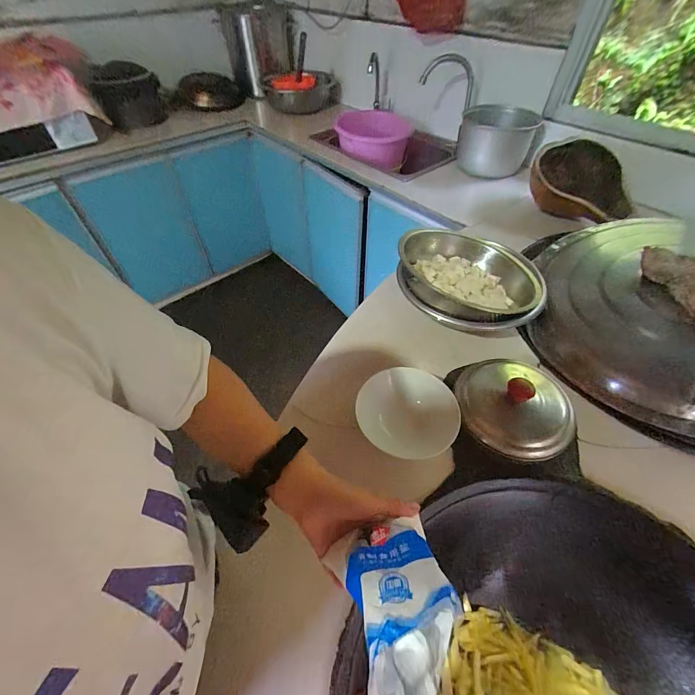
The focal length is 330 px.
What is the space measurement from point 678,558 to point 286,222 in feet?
5.61

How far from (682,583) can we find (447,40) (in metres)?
1.39

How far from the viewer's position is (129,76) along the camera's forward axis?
121.1 cm

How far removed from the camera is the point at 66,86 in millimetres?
1122

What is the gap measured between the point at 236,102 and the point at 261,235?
571 mm

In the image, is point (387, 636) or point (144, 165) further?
point (144, 165)

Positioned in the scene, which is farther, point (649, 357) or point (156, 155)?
point (156, 155)

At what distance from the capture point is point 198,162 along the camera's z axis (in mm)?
1420

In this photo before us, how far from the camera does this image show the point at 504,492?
18.74 inches

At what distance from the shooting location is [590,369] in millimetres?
586

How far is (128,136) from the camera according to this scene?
1.29 meters

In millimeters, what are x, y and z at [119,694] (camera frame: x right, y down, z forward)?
(-116, 177, 170)

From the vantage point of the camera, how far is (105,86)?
1234 millimetres

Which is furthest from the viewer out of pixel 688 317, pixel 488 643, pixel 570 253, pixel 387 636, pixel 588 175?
pixel 588 175

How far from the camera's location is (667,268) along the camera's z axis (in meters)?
0.60

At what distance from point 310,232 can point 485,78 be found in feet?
2.97

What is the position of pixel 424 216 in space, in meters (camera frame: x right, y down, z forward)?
(0.267, -0.453, 1.148)

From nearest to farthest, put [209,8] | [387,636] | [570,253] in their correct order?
[387,636]
[570,253]
[209,8]

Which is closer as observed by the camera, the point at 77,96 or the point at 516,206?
the point at 516,206

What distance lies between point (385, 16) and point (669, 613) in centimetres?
182.8

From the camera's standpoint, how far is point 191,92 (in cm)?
148.8

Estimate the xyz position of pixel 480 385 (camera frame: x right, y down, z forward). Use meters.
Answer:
(0.221, 0.063, 0.552)

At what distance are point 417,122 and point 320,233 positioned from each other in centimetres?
62.0
